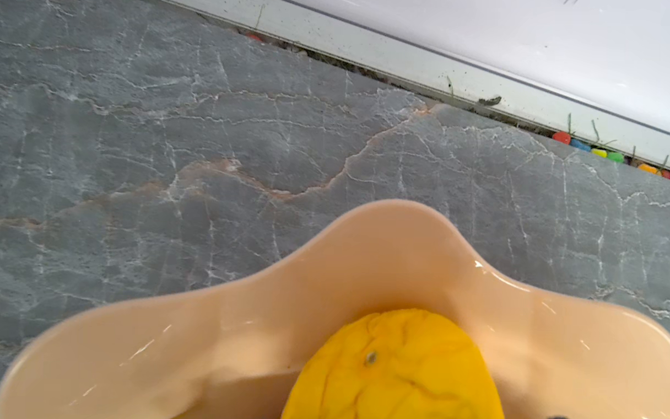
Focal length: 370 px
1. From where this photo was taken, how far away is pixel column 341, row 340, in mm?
118 millimeters
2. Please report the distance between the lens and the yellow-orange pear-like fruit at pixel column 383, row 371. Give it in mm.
103 millimeters
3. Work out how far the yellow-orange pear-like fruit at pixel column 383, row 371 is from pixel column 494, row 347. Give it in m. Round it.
0.05 meters
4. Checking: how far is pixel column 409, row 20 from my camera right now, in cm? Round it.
20 centimeters
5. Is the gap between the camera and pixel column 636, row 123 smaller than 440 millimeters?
yep
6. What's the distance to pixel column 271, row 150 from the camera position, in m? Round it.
0.19 meters
